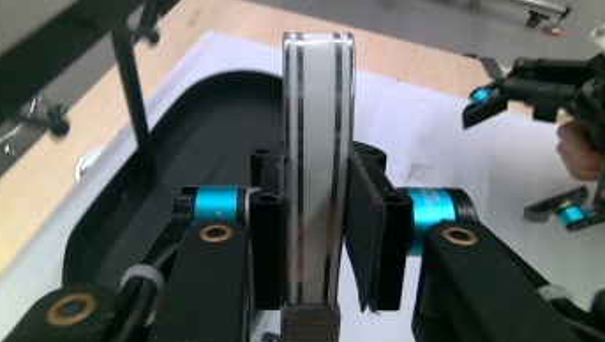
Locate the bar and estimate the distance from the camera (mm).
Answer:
[318,120], 85 mm

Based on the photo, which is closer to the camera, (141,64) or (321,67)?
(321,67)

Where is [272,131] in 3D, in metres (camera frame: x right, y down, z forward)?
(-0.032, -0.042, 0.396)

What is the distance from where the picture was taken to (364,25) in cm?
169.0

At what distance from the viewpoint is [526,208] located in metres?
0.336

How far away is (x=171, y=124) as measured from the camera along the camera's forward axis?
371 millimetres

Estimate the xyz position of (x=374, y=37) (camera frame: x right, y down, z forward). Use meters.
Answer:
(0.103, -0.192, 0.552)

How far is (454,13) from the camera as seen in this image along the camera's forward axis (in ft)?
6.020

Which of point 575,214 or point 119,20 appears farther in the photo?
point 575,214

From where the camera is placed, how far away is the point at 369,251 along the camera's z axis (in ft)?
0.253

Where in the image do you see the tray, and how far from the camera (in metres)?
[194, 147], 0.370 metres

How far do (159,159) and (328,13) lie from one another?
61.72 inches

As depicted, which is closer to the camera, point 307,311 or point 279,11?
point 307,311

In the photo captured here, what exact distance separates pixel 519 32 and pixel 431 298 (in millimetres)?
2083

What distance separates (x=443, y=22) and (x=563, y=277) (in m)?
1.688

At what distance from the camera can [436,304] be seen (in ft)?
0.228

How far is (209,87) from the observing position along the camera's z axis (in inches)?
15.74

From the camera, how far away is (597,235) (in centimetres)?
37.0

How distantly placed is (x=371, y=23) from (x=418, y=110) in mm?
1407
